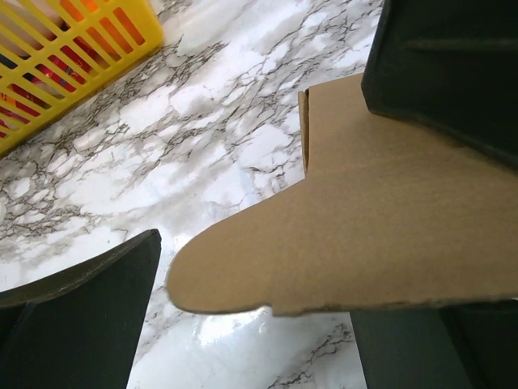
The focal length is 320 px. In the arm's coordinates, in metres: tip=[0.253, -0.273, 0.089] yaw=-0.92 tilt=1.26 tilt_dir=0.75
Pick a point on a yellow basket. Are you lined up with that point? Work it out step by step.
Yellow basket: at (65, 49)
Spot straight below the gripper: (285, 263)
Gap right in the picture ≈ -0.178 m
Gap up in the picture ≈ 0.189 m
Picture right, in the arm's axes = (cos(yaw), sin(yaw)) = (cos(-0.92), sin(-0.92)) = (0.606, -0.796)
Picture up, in the arm's axes = (-sin(yaw), cos(yaw)) = (0.796, 0.606)
Move = gap right × picture right + gap up × picture up = -0.178 × (0.606, -0.796) + 0.189 × (0.796, 0.606) = (0.043, 0.256) m
Goal = tip + move = (0.253, -0.273) + (0.043, 0.256) = (0.296, -0.017) m
Distance to move = √(0.043² + 0.256²) = 0.260 m
Lined up (within 0.02 m)? 0.260 ≥ 0.02, so no
